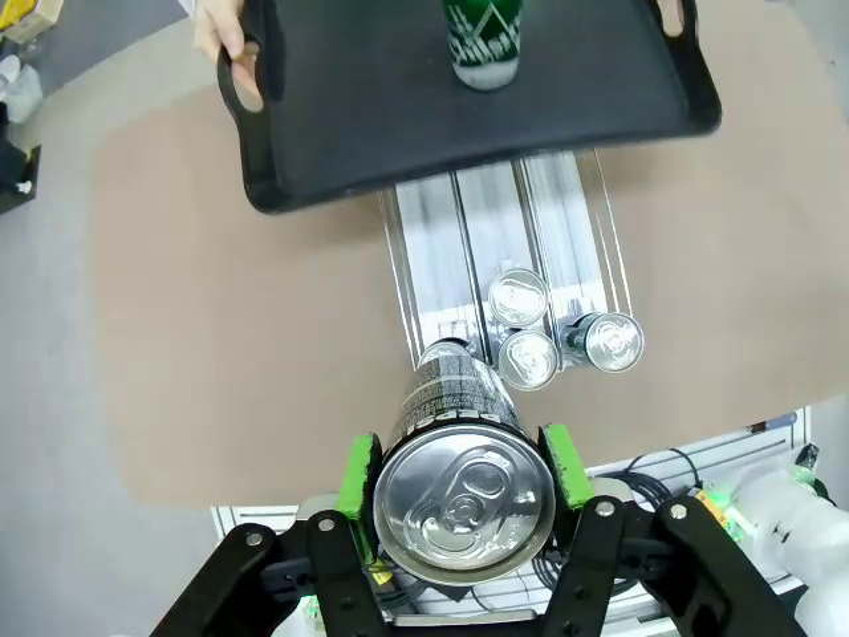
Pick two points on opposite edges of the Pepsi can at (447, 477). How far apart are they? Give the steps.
True size ~ 4.9 cm
Endpoints: (373, 518), (526, 435)
Apparent size = sqrt((526 - 373)**2 + (518 - 435)**2) = 174 px
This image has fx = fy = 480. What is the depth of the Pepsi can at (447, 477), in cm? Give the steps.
Depth = focal length * true size / apparent size = 480 * 4.9 / 174 = 13.5 cm
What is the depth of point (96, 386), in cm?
159.5
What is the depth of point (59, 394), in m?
1.633
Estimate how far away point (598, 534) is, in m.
0.100
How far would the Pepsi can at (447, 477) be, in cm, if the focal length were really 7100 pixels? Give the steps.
Depth = focal length * true size / apparent size = 7100 * 4.9 / 174 = 199.9 cm
